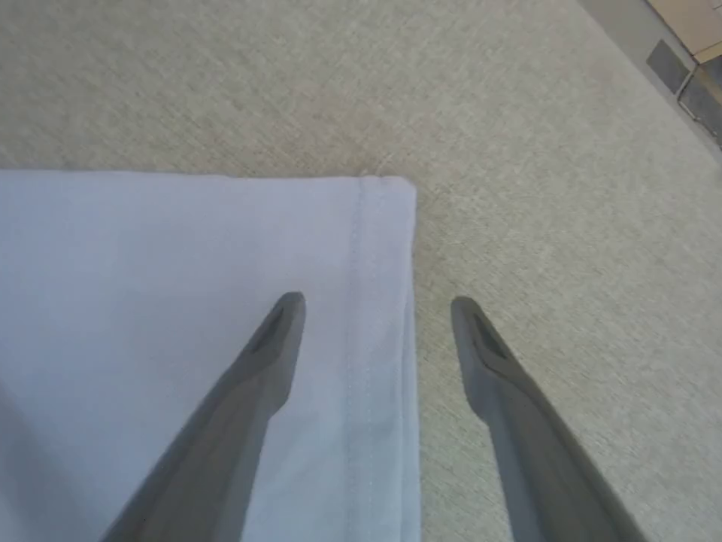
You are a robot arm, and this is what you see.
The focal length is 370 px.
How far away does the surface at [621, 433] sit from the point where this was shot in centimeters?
16.5

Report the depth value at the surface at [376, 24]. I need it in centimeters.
15.1

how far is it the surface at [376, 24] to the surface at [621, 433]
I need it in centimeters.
20.8

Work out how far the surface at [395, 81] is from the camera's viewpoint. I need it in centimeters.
15.2

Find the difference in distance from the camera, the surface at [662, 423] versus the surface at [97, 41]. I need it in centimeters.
3.6

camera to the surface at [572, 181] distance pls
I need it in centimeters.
16.4

